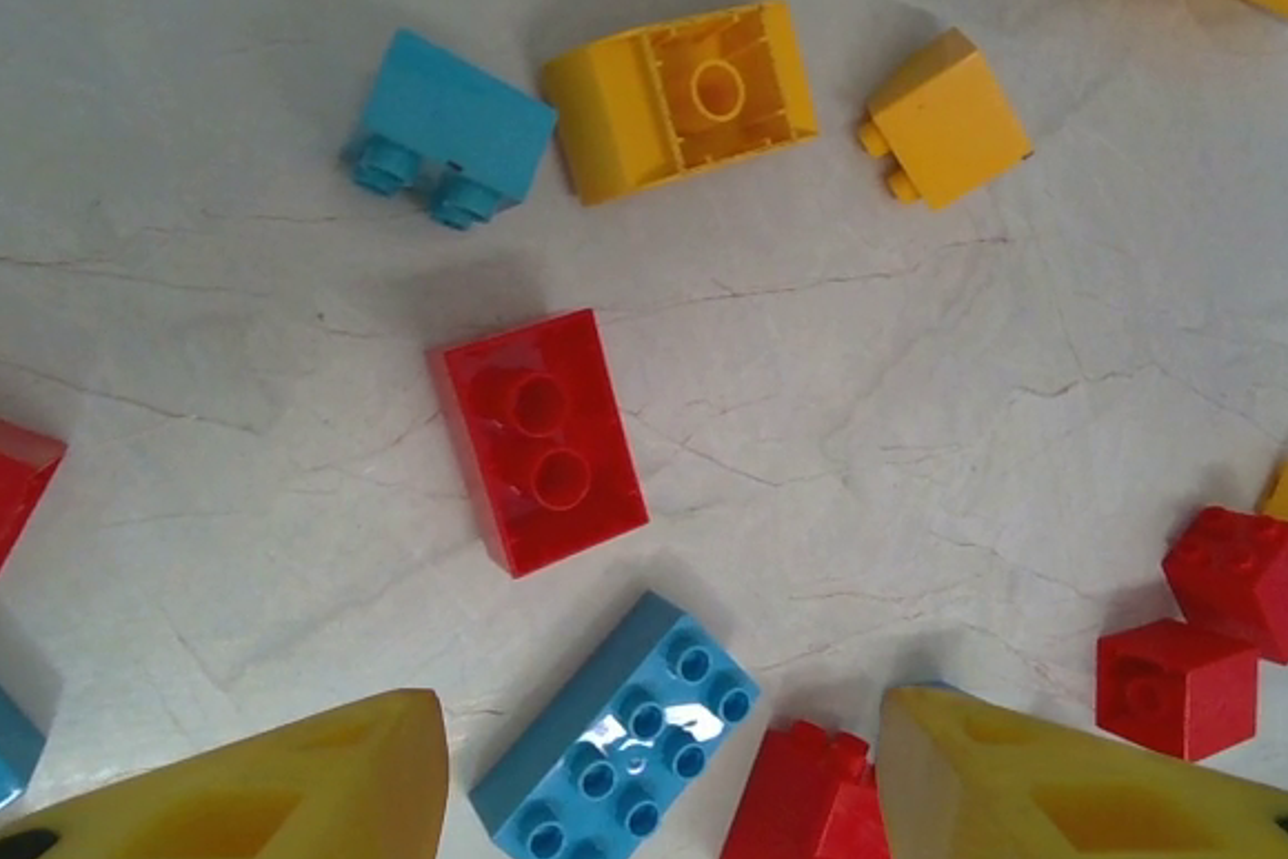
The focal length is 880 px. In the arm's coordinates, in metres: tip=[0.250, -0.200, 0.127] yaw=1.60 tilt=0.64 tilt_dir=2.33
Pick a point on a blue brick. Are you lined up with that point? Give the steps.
Blue brick: at (585, 786)
Spot straight below the gripper: (414, 551)
Offset right in the picture ≈ 0.031 m
Offset up in the picture ≈ -0.051 m
Picture right, in the arm's axes = (cos(yaw), sin(yaw)) = (cos(1.60), sin(1.60)) = (-0.029, 1.000)
Picture up, in the arm's axes = (-sin(yaw), cos(yaw)) = (-1.000, -0.029)
Move = offset right · picture right + offset up · picture up = 0.031 · (-0.029, 1.000) + (-0.051) · (-1.000, -0.029) = (0.050, 0.032) m
New position = tip + move = (0.250, -0.200) + (0.050, 0.032) = (0.300, -0.168) m
Length of the move = √(0.050² + 0.032²) = 0.059 m
Lined up (within 0.02 m)? 0.059 ≥ 0.02, so no
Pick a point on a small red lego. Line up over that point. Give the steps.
Small red lego: at (525, 393)
Spot straight below the gripper: (414, 551)
Offset right in the picture ≈ 0.018 m
Offset up in the picture ≈ 0.034 m
Picture right, in the arm's axes = (cos(yaw), sin(yaw)) = (cos(1.60), sin(1.60)) = (-0.029, 1.000)
Picture up, in the arm's axes = (-sin(yaw), cos(yaw)) = (-1.000, -0.029)
Move = offset right · picture right + offset up · picture up = 0.018 · (-0.029, 1.000) + 0.034 · (-1.000, -0.029) = (-0.035, 0.017) m
New position = tip + move = (0.250, -0.200) + (-0.035, 0.017) = (0.215, -0.183) m
Length of the move = √((-0.035)² + 0.017²) = 0.039 m
Lined up before moving (within 0.02 m)? 0.039 ≥ 0.02, so no
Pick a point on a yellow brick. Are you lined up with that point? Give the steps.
Yellow brick: at (944, 120)
Spot straight below the gripper: (414, 551)
Offset right in the picture ≈ 0.126 m
Offset up in the picture ≈ 0.100 m
Picture right, in the arm's axes = (cos(yaw), sin(yaw)) = (cos(1.60), sin(1.60)) = (-0.029, 1.000)
Picture up, in the arm's axes = (-sin(yaw), cos(yaw)) = (-1.000, -0.029)
Move = offset right · picture right + offset up · picture up = 0.126 · (-0.029, 1.000) + 0.100 · (-1.000, -0.029) = (-0.104, 0.123) m
New position = tip + move = (0.250, -0.200) + (-0.104, 0.123) = (0.146, -0.077) m
Length of the move = √((-0.104)² + 0.123²) = 0.161 m
Lined up (within 0.02 m)? 0.161 ≥ 0.02, so no
